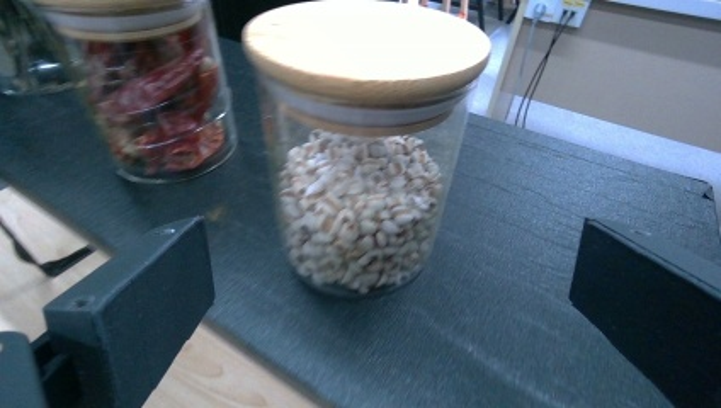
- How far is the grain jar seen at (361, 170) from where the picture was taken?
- 101 mm
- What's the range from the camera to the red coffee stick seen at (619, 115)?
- red coffee stick not visible
